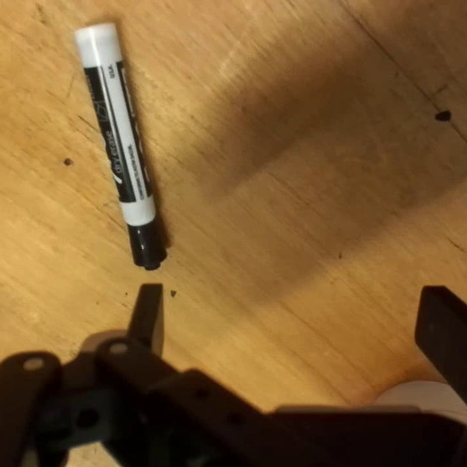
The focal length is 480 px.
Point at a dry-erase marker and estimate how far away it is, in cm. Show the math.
Location: (120, 129)
Edges: (106, 151), (141, 143)
Span in pixels = sqrt((141 - 106)^2 + (151 - 143)^2) = 36 px
True span: about 1.7 cm
Distance = focal length * true span / span in pixels = 480 * 1.7 / 36 = 22.7 cm
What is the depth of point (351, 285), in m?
0.257
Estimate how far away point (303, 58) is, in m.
0.208
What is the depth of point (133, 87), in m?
0.224
